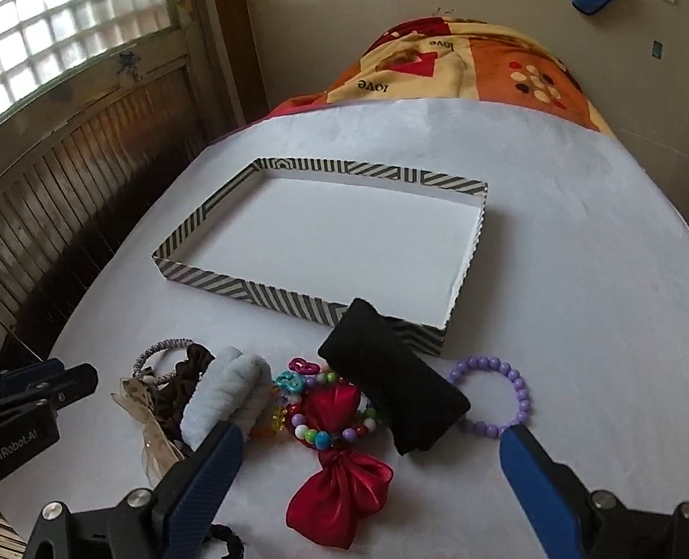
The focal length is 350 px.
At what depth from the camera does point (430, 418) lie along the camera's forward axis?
0.19 m

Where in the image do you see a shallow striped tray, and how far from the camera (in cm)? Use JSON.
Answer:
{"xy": [271, 295], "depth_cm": 29.4}

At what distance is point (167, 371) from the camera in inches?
11.17

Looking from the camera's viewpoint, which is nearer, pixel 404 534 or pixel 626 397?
pixel 404 534

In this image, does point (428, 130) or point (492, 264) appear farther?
point (428, 130)

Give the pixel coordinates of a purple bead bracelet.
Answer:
(520,390)

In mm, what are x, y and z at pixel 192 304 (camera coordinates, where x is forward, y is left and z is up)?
(339, 160, -22)

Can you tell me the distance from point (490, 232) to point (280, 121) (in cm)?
40.8

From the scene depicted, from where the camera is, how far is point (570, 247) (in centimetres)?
33.3

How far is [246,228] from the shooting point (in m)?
0.42

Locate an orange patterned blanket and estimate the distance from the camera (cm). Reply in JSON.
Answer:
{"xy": [441, 69], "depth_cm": 53.7}

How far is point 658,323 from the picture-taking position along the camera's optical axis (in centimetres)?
24.6

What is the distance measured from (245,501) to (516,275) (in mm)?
309

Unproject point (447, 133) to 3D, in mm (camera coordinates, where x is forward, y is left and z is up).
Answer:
(469, -147, 223)

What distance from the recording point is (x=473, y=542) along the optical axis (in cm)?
15.8

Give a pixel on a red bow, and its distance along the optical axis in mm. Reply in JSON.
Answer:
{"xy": [338, 486], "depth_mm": 184}

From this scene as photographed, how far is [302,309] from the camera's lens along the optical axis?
0.949ft

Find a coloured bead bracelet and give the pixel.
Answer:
(328,435)

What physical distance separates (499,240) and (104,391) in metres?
0.44

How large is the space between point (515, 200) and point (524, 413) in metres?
0.29

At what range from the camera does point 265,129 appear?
0.56 m

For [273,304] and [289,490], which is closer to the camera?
[289,490]
